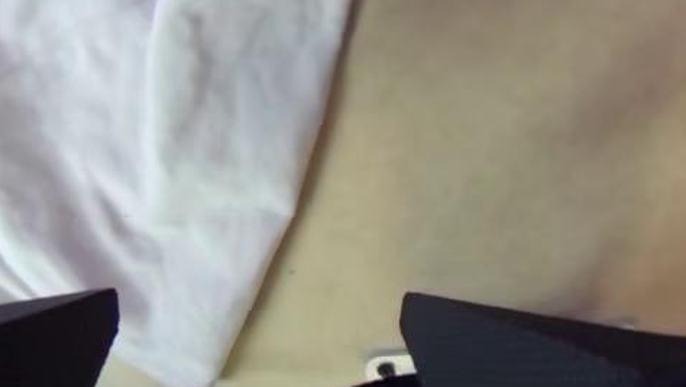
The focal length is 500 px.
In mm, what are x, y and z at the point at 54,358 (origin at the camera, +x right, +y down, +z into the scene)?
(-50, 30, 73)

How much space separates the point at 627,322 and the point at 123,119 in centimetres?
19.7

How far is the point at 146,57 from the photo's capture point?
0.431 ft

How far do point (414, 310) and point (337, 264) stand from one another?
0.185 ft

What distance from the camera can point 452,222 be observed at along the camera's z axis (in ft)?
0.499

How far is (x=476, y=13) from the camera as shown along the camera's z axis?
119mm

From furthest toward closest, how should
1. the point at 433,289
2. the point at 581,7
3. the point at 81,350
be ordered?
the point at 433,289 → the point at 581,7 → the point at 81,350

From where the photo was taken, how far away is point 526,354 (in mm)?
69

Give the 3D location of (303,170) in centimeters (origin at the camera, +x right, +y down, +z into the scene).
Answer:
(-1.2, -0.7, 14.8)

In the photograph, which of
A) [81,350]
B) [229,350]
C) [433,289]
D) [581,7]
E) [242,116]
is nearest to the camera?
[81,350]

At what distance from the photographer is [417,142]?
0.140 metres

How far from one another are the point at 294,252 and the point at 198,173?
0.135ft

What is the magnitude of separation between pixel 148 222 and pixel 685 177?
184 mm

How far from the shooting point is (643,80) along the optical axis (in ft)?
0.399

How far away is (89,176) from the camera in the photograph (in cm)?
15.7

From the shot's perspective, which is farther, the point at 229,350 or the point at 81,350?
the point at 229,350

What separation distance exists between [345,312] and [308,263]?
2.5 centimetres

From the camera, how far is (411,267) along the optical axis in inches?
6.41

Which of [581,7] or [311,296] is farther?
[311,296]

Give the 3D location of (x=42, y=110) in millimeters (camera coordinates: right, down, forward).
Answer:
(-101, -28, 145)

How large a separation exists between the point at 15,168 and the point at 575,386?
18.6 cm

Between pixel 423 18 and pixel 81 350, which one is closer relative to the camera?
pixel 81 350

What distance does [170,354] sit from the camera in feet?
0.643
